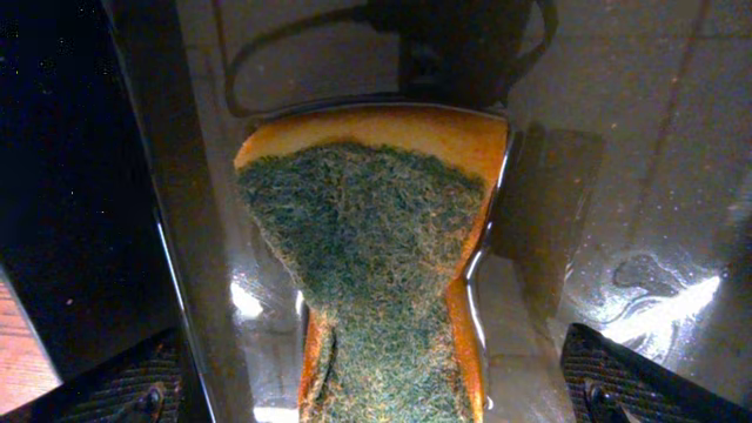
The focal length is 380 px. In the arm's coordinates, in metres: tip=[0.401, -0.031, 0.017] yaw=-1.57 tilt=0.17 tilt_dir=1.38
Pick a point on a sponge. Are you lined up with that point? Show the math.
Sponge: at (364, 259)
Where the gripper would land: (371, 346)
Error right in the picture ~ -0.002 m
Error up in the picture ~ 0.024 m
Picture right, in the arm's axes = (cos(yaw), sin(yaw)) = (cos(-1.57), sin(-1.57)) = (0.001, -1.000)
Picture up, in the arm's axes = (-sin(yaw), cos(yaw)) = (1.000, 0.001)
Move = error right * picture right + error up * picture up = -0.002 * (0.001, -1.000) + 0.024 * (1.000, 0.001) = (0.024, 0.002) m
Goal = tip + move = (0.401, -0.031) + (0.024, 0.002) = (0.425, -0.029) m
Length of the move = sqrt(0.024**2 + 0.002**2) = 0.024 m
Lined up (within 0.02 m)? 0.024 >= 0.02, so no
